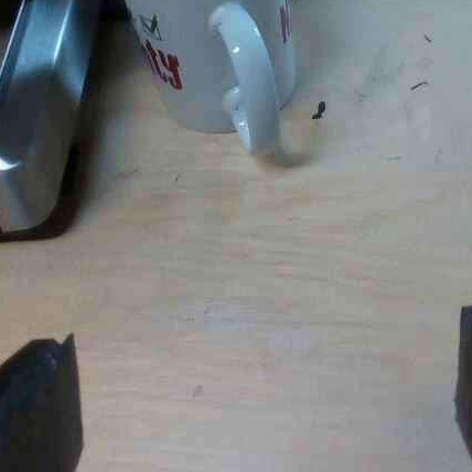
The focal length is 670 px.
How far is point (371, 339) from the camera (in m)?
0.293
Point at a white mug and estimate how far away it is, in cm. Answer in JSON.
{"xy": [205, 32], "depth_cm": 31.0}
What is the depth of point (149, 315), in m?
0.315
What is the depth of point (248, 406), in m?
0.284
